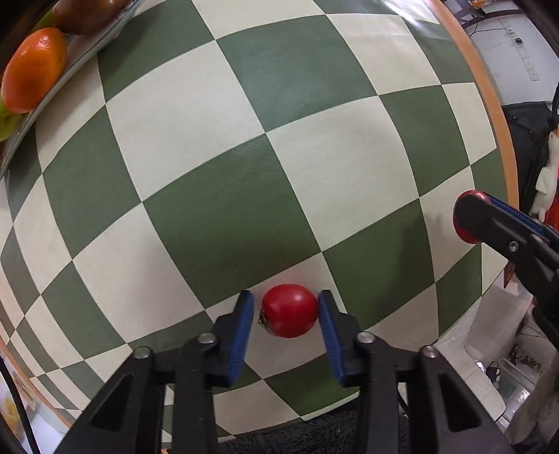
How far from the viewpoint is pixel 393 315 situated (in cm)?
14.8

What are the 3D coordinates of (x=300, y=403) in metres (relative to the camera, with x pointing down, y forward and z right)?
(0.162, 0.154, 0.019)

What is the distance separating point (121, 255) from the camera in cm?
11.3

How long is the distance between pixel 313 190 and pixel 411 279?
10.4cm

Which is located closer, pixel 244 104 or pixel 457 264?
pixel 244 104

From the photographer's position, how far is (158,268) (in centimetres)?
11.8

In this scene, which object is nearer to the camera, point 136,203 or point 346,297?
point 136,203

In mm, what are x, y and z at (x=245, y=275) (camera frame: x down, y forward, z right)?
(28, 126, -20)

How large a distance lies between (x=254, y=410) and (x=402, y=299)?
16.4cm

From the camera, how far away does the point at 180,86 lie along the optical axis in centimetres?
10.1

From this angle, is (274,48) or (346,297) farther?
(346,297)

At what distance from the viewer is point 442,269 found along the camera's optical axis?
0.488ft

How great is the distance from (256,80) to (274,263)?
0.109m

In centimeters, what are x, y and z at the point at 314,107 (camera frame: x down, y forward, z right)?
(-6.9, 11.4, 2.0)

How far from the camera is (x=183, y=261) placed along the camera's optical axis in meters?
0.119

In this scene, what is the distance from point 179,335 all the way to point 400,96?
22.6 cm

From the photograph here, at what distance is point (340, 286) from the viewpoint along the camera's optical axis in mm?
136

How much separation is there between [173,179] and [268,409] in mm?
203

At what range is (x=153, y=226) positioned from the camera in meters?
0.113

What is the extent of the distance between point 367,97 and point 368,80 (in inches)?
0.55

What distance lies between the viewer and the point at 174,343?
0.128 meters
